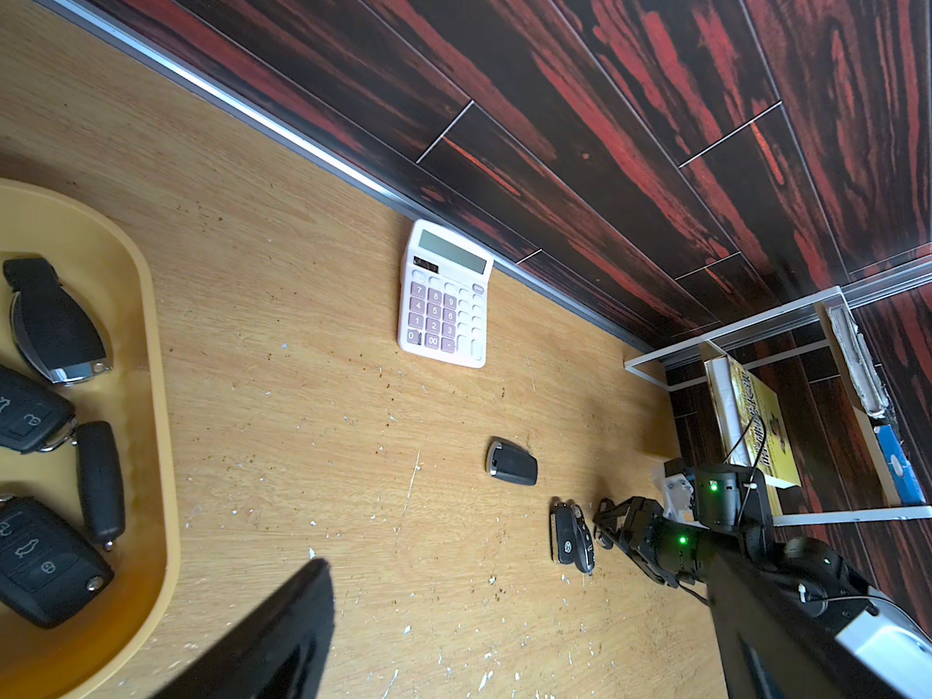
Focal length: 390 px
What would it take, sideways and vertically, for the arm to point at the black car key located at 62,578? left by 24.6 centimetres and down by 10.9 centimetres
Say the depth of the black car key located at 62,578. 21.2 centimetres
